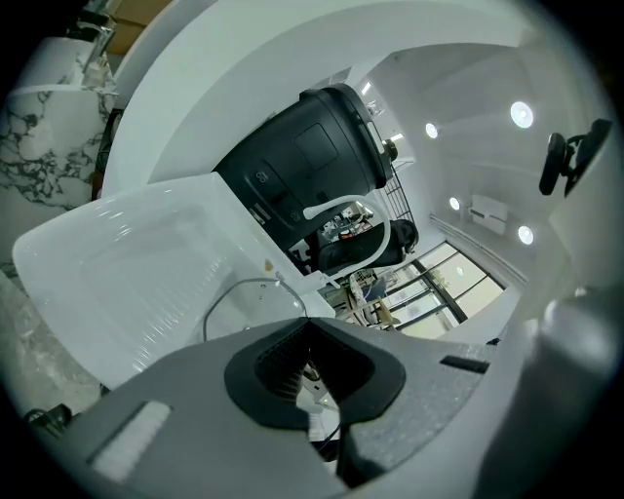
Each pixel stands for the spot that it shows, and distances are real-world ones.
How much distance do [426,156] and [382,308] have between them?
6186 millimetres

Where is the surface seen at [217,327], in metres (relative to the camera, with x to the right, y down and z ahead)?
(-0.232, 0.202, 0.305)

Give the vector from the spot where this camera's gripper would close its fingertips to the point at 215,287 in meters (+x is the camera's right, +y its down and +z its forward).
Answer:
(-0.236, 0.043, 0.203)

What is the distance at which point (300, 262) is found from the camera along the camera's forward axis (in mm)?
1462

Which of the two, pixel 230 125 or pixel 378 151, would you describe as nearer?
pixel 230 125

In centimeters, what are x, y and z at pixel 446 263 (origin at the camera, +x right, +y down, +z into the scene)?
(530.1, 64.7, 455.1)

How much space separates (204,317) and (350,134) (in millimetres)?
775

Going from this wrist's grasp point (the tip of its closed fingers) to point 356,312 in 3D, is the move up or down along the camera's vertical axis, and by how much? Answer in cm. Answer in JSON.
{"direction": "down", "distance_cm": 57.1}

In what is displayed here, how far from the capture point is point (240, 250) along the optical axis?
378mm

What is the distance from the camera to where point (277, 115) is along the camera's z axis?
0.462 metres

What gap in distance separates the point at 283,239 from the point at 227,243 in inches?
16.71

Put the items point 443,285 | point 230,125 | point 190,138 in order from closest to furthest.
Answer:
point 190,138 < point 230,125 < point 443,285

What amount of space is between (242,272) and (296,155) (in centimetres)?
49.0

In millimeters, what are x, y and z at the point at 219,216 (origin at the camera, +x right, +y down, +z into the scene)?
(-243, -81, 353)

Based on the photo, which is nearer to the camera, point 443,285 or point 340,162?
point 340,162

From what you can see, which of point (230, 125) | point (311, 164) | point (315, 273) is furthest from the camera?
point (311, 164)

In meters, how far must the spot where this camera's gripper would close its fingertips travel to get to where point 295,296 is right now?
0.376

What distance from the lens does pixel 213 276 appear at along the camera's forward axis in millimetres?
317

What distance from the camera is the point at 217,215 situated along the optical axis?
0.349 meters

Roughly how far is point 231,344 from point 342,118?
2.345 feet

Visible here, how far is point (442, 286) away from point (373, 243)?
17.886 feet

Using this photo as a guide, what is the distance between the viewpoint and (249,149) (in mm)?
512

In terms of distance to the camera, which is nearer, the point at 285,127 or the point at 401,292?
the point at 285,127

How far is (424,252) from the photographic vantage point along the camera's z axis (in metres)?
5.457

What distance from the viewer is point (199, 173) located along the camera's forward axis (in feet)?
1.202

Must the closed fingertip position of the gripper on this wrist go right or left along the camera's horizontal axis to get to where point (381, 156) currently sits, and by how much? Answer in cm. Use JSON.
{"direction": "right", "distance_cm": 28.0}

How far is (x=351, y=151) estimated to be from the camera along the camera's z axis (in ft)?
1.795
